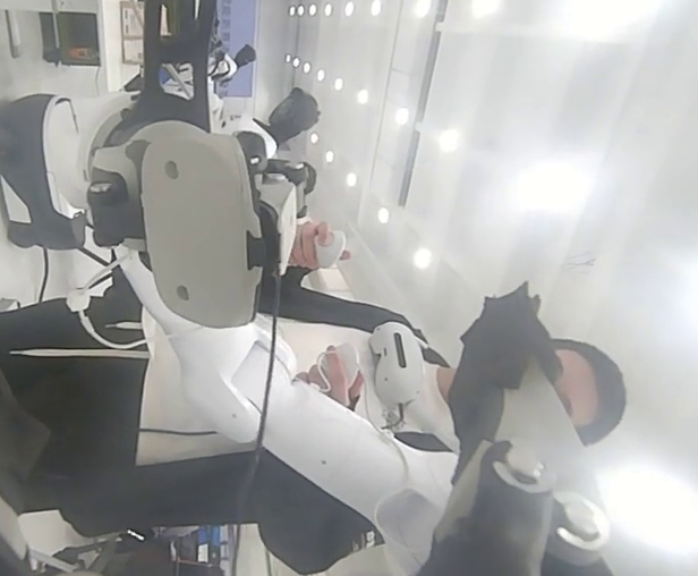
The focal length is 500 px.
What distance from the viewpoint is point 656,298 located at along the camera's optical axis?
3.497m

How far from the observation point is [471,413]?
0.114 m

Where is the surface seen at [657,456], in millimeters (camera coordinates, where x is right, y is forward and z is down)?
(1760, 3558, 1013)

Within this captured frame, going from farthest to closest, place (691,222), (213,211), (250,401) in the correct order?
(691,222), (250,401), (213,211)

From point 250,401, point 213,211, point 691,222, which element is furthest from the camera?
point 691,222

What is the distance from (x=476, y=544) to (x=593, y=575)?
0.021m

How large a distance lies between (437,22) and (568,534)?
21.744 feet

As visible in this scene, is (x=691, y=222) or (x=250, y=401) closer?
(x=250, y=401)

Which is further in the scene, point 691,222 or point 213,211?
point 691,222

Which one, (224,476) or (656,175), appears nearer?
(224,476)

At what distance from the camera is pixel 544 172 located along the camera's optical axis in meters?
4.323

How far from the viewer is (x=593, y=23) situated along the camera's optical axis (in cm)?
389.1

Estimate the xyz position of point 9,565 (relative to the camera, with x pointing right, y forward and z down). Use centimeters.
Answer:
(-4.9, 6.3, 4.0)

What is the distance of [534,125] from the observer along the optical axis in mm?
4624

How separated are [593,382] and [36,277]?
2506 millimetres

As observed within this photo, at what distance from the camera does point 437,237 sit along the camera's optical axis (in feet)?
20.170

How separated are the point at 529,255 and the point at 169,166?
188.14 inches

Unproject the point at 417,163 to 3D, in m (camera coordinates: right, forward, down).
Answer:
(0.708, 6.413, -1.496)

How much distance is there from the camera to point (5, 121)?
1.843 meters

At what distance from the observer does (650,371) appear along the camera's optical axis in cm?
364.9

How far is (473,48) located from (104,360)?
5.499 meters

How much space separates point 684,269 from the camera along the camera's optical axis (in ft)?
10.746

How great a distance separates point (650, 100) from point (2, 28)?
3550 mm
